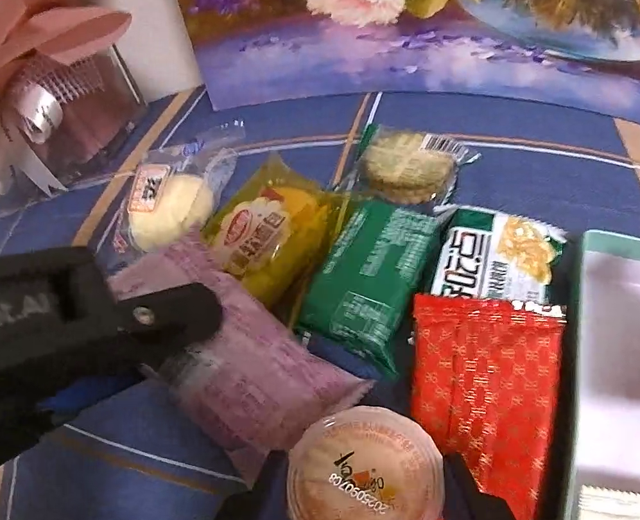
From the lens, point (585,309) is about 15.2 cm away.
The distance from the camera to point (536,316) is 13.4 cm.
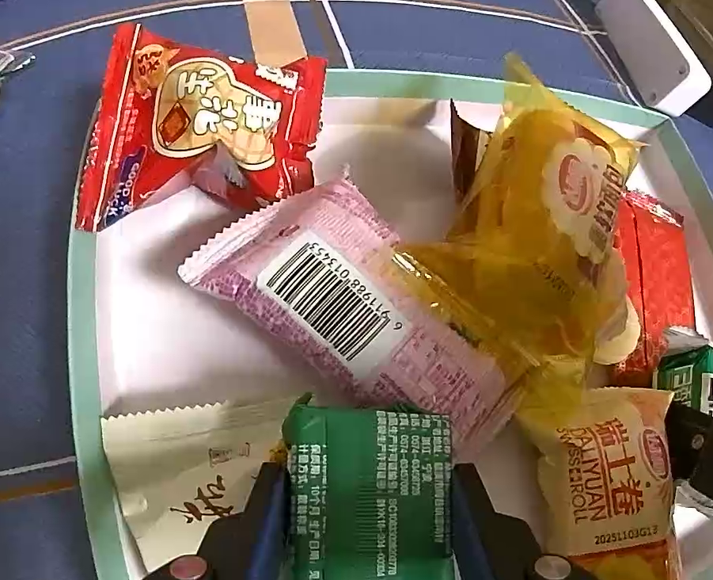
From the lens, point (297,531) is about 9.9 cm away.
The distance from the camera to point (563,227) is 12.4 cm.
